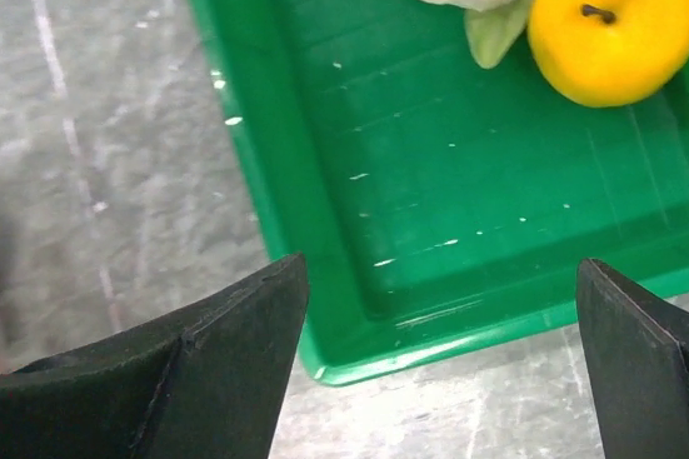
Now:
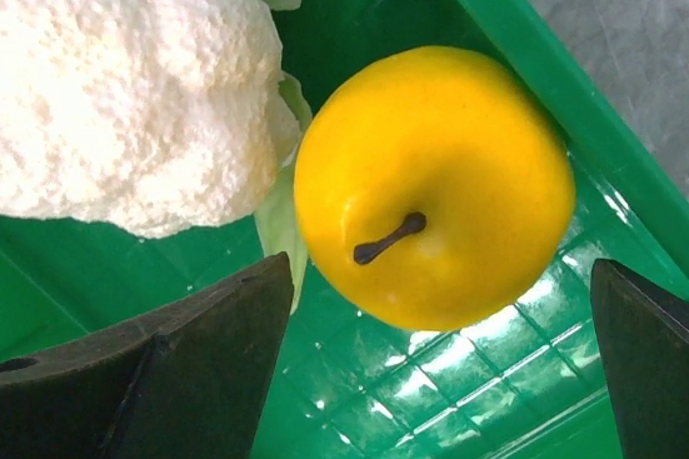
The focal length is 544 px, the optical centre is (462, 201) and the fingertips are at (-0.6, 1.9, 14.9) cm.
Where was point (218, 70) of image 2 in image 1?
out of view
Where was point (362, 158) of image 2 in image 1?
out of view
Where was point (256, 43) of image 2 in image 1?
out of view
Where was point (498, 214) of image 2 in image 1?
[658, 25]
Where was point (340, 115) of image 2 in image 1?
out of view
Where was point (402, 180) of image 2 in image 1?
out of view
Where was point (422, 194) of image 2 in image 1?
out of view
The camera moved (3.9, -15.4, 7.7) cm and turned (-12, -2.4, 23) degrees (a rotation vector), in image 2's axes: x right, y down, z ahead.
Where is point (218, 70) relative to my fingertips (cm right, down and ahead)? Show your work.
In image 1: out of view, so can't triangulate
Depth ≈ 13.1 cm
Right of the camera = (x - centre x) · depth / focal length = (218 - 462) · 13.1 / 544 = -5.9 cm
Down from the camera = (y - centre y) · depth / focal length = (70 - 201) · 13.1 / 544 = -3.2 cm
Offset = (right, down, depth) - fingertips = (-5.9, -3.2, 13.1) - (-0.6, 1.9, 14.9) = (-5.3, -5.1, -1.8) cm
Between the fingers? no
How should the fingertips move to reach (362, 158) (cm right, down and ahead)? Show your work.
In image 1: out of view, so can't triangulate
Depth ≈ 12.9 cm
Right of the camera = (x - centre x) · depth / focal length = (362 - 462) · 12.9 / 544 = -2.4 cm
Down from the camera = (y - centre y) · depth / focal length = (158 - 201) · 12.9 / 544 = -1.0 cm
Offset = (right, down, depth) - fingertips = (-2.4, -1.0, 12.9) - (-0.6, 1.9, 14.9) = (-1.8, -2.9, -2.0) cm
Between the fingers? no
